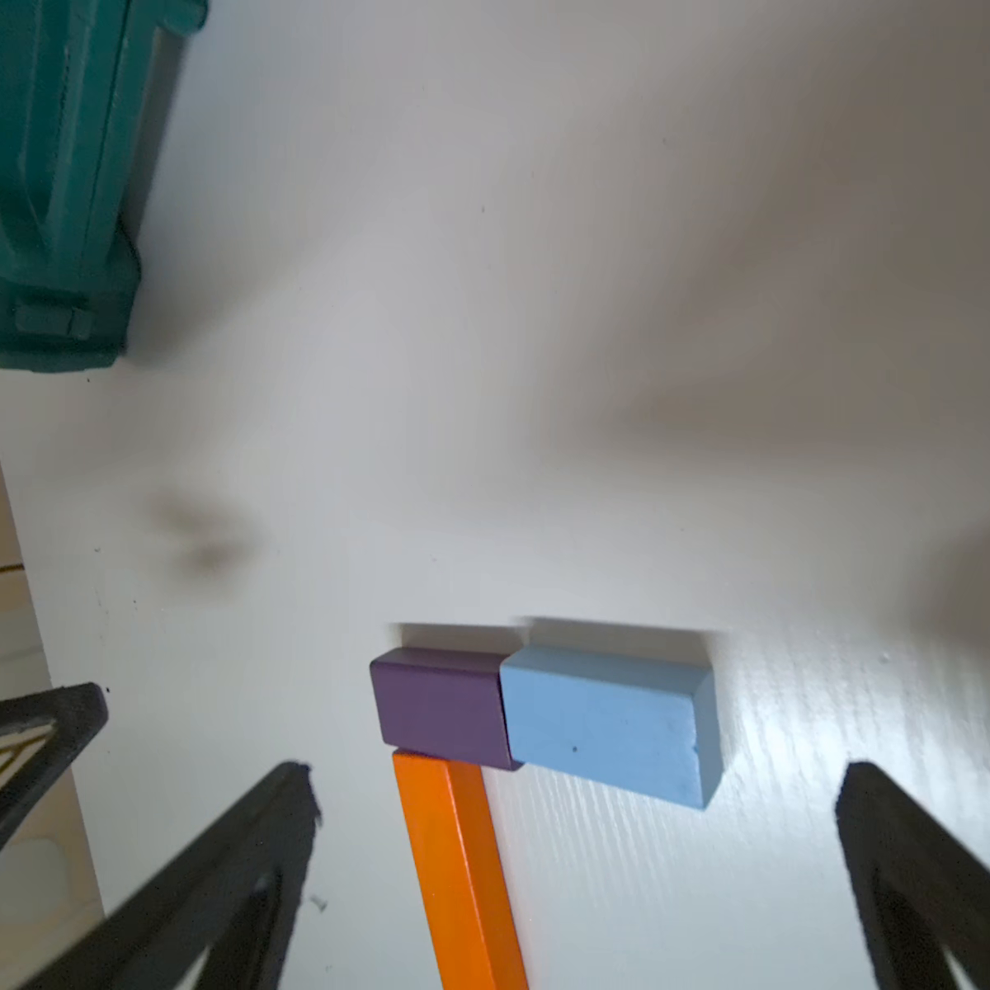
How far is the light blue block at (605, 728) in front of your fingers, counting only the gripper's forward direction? 4.3 cm
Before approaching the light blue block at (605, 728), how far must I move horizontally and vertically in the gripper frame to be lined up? right 1.0 cm, then down 3.0 cm
